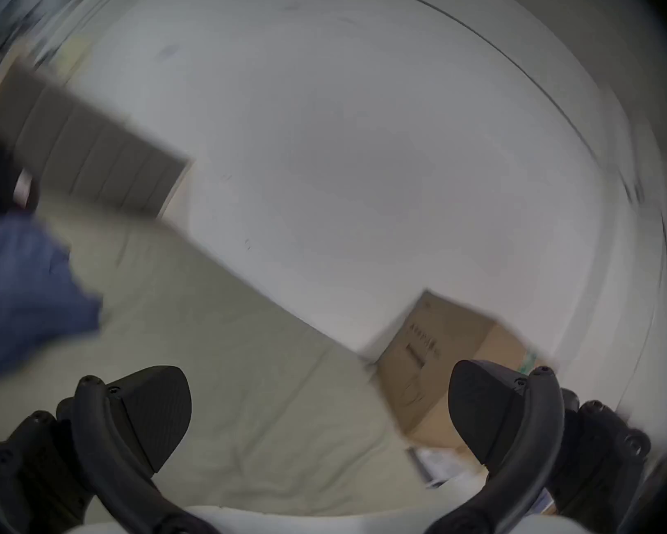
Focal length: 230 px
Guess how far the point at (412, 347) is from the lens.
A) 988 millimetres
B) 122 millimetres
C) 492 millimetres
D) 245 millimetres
A
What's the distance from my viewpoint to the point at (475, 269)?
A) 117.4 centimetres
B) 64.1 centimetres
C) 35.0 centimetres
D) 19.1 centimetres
A
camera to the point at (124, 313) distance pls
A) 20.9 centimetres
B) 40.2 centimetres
B
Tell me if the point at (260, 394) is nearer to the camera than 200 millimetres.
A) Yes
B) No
B
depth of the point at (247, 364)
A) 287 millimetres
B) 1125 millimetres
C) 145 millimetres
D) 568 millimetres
D
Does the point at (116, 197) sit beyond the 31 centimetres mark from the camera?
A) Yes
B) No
A
